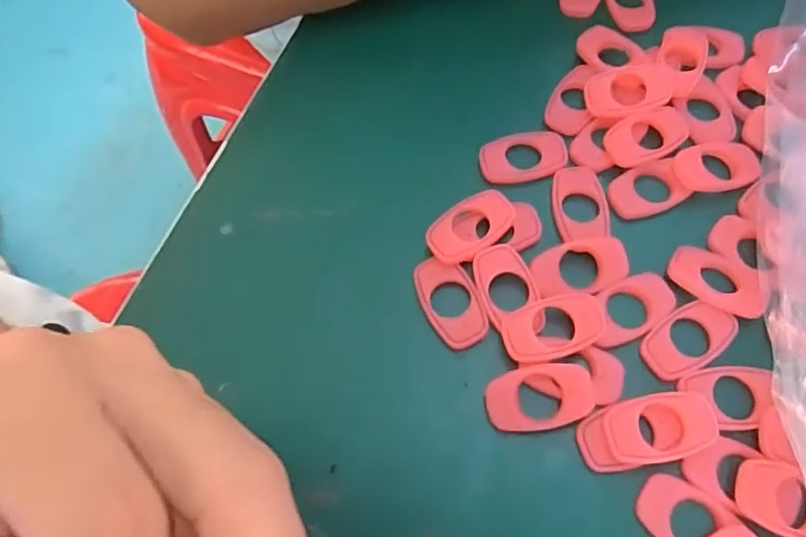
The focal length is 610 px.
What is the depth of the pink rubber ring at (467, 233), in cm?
21.0
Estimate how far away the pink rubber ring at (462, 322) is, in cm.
20.3
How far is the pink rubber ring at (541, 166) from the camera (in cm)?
22.7
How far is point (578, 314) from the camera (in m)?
0.19
